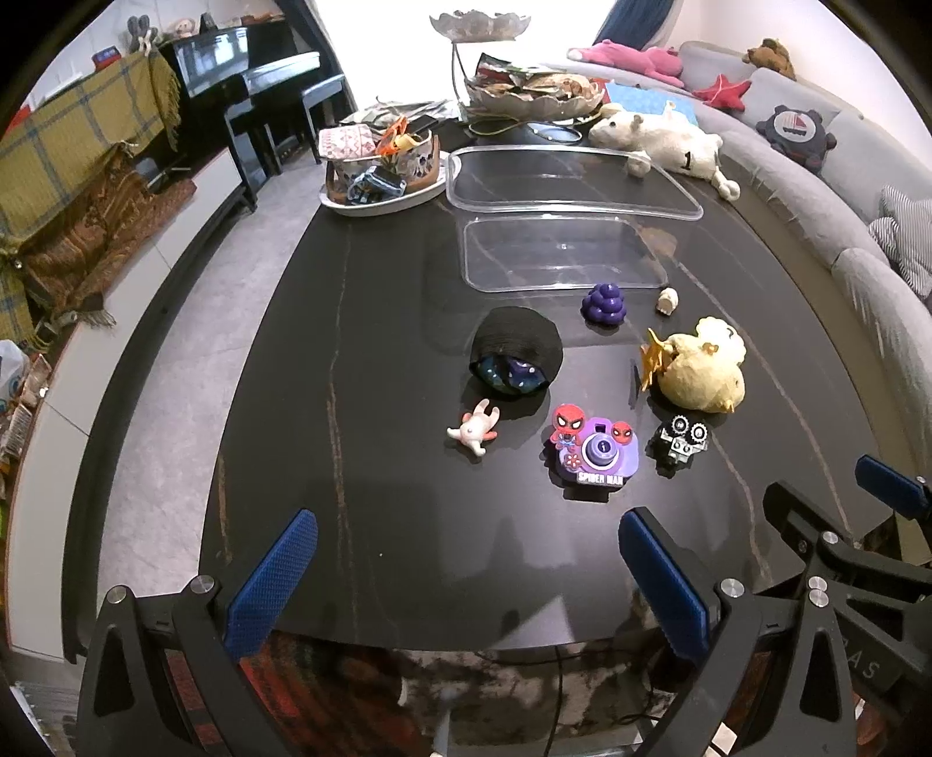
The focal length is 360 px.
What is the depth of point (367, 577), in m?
0.230
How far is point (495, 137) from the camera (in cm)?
55.2
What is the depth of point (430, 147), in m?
0.425
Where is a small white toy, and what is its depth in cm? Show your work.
Pixel: (473, 432)
Endpoints: (464, 415), (496, 437)
Size in pixels = √((496 − 464)² + (437 − 415)²) = 39 px
Actual size ≈ 2.8 cm
Depth = focal length × actual size ÷ size in pixels = 360 × 2.8 ÷ 39 = 25.8 cm
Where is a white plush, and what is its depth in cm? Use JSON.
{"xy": [674, 143], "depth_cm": 43.2}
